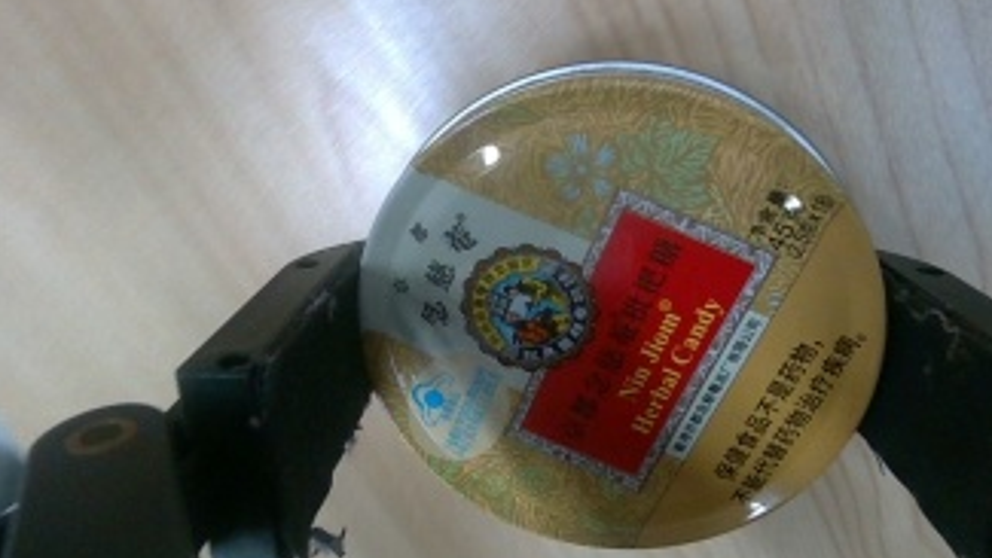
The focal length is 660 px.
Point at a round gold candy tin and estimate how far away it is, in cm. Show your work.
Position in the image: (624, 321)
Opposite edges: (361, 304), (883, 304)
Apparent size = 883 − 361 = 522 px
Physical size ≈ 6.5 cm
Distance from the camera = focal length × physical size / apparent size = 660 × 6.5 / 522 = 8.2 cm
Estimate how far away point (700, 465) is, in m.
0.088
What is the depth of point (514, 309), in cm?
8.4
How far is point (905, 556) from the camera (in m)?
0.144
